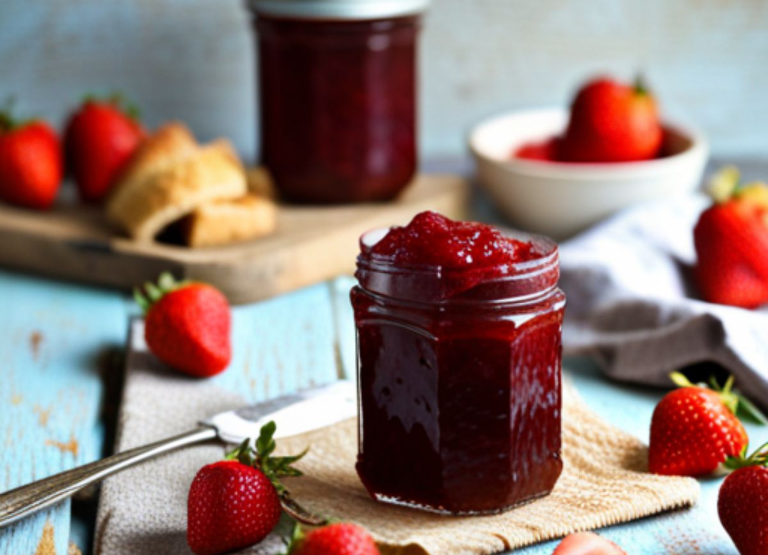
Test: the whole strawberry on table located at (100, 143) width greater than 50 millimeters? No
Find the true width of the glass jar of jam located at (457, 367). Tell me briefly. About 62 millimeters across.
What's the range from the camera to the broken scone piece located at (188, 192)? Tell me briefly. Somewhere near 724 millimeters.
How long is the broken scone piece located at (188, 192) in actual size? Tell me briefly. It measures roughly 69 millimeters.
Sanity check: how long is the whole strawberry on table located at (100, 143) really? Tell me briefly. About 53 millimeters, I think.
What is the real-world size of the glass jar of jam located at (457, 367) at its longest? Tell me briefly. I'd say 90 millimeters.
